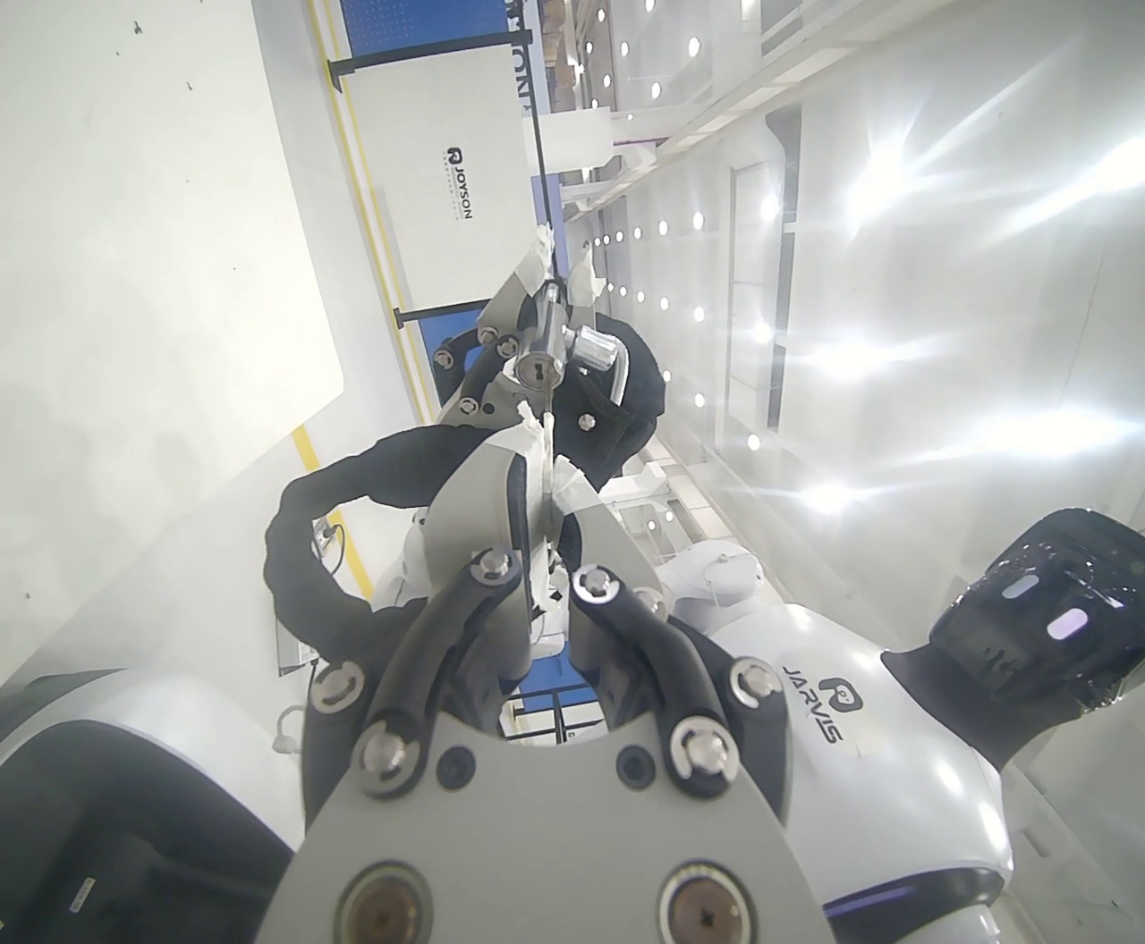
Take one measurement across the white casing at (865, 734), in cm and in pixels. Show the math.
True size: about 22.3 cm
Opposite edges: (820, 615), (919, 873)
Size in the image = sqrt((919 - 820)^2 + (873 - 615)^2) = 276 px
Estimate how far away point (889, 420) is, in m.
3.636
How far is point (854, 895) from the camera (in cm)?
28.7
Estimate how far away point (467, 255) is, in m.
2.662
